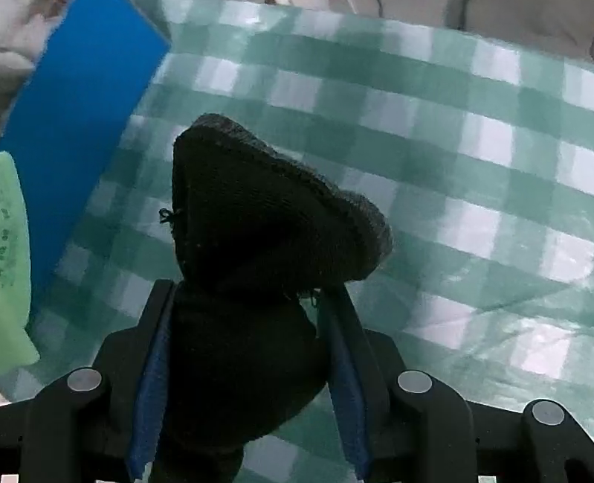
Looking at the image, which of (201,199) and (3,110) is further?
(3,110)

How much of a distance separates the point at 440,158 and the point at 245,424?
0.225 metres

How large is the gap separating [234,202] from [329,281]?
0.090ft

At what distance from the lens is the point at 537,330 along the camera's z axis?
24.6 centimetres

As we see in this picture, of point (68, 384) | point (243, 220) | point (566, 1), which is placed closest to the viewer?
point (68, 384)

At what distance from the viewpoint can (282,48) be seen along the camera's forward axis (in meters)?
0.319

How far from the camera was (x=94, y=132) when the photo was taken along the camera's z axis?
312mm

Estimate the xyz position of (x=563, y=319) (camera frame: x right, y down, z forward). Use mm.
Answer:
(162, 52, 242)

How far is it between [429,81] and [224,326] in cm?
24.7

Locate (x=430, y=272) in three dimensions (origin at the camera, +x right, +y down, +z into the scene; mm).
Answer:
(80, 20, 269)

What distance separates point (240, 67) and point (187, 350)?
0.272 metres

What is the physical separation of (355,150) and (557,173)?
0.446 ft

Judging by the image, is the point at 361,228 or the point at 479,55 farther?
the point at 479,55

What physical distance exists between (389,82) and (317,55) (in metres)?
0.058

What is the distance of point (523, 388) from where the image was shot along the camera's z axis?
242 millimetres

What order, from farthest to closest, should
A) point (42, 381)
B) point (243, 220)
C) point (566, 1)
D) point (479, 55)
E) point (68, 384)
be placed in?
1. point (566, 1)
2. point (42, 381)
3. point (479, 55)
4. point (243, 220)
5. point (68, 384)

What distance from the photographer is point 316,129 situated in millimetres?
302

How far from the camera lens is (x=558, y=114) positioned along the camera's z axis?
0.857 feet

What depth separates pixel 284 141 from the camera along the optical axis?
1.006ft

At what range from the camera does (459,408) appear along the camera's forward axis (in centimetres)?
7.4

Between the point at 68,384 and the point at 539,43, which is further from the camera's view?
the point at 539,43

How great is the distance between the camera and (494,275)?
0.259 m

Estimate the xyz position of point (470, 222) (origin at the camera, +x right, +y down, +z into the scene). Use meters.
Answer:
(0.107, -0.009, 0.268)
